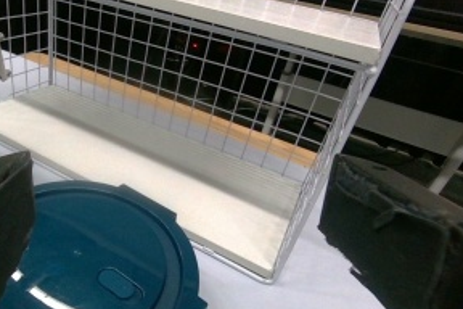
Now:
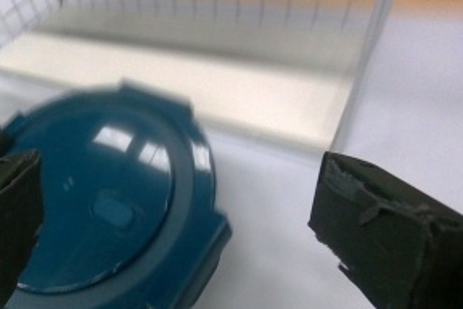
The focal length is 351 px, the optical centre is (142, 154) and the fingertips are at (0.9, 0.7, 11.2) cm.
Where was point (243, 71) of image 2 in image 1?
[205, 190]
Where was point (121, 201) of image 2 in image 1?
[123, 276]
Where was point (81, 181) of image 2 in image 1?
[88, 253]
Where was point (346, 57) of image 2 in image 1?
[285, 199]
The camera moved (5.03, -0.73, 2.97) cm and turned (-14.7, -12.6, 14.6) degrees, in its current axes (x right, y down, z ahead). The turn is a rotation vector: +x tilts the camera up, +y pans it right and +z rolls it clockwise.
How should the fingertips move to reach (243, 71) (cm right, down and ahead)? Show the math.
In image 1: (205, 190)
Lens distortion: small
Corrected for the turn = (205, 190) rotated by (14.7, 12.6, -14.6) degrees = (286, 70)
Parallax in x = 286 − 243 = 43 px
Pixels from centre = 286 − 142 = 144 px
Depth = (focal length × move right − pixels from centre × move ahead) ÷ parallax = (351 × 5.03 − 144 × 2.97) ÷ 43 = (1765.53 − 427.68) ÷ 43 = 1337.85 ÷ 43 = 31.1 cm
Right of the camera = (x − centre x) × depth ÷ focal length = (243 − 142) × 31.1 ÷ 351 = 8.9 cm
Down from the camera = (y − centre y) × depth ÷ focal length = (71 − 154) × 31.1 ÷ 351 = -7.4 cm
From the fingertips = (right, down, depth) − fingertips = (8.9, -7.4, 31.1) − (0.9, 0.7, 11.2) = (8.0, -8.1, 19.9) cm
Between the fingers? no
